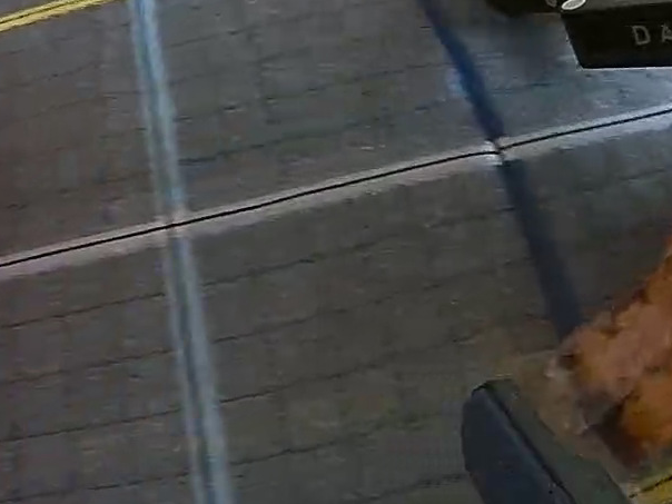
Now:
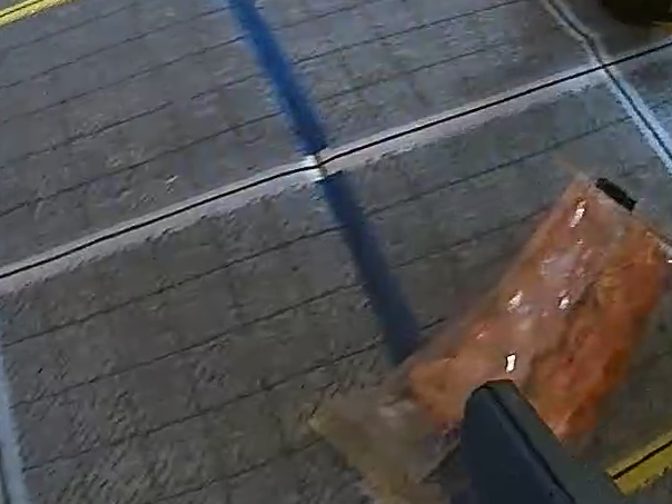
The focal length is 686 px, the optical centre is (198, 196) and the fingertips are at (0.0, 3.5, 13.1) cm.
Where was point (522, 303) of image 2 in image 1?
[662, 295]
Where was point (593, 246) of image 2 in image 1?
out of view
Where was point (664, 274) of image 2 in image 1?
out of view
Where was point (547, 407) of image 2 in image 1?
out of view
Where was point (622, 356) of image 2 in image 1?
out of view
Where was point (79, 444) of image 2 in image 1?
[277, 381]
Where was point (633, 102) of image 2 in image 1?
out of view
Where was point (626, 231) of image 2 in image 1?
out of view
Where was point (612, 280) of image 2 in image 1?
out of view
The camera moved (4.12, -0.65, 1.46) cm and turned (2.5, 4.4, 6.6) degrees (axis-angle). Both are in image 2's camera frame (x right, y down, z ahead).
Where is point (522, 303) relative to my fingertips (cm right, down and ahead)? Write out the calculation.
In image 1: (662, 295)
Lens distortion: too large to triangulate
Depth: about 14.1 cm
Right of the camera: about 7.3 cm
Down from the camera: about 2.4 cm
Offset = (right, down, depth) - fingertips = (7.3, 2.4, 14.1) - (0.0, 3.5, 13.1) = (7.3, -1.1, 1.0) cm
Is that point where the fingertips would close? no
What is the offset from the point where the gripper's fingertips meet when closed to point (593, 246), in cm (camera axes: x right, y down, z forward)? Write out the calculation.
In image 1: out of view, so can't triangulate
Depth: about 14.4 cm
Right of the camera: about 9.4 cm
Down from the camera: about 1.2 cm
Offset = (right, down, depth) - fingertips = (9.4, 1.2, 14.4) - (0.0, 3.5, 13.1) = (9.4, -2.3, 1.3) cm
Is that point where the fingertips would close? no
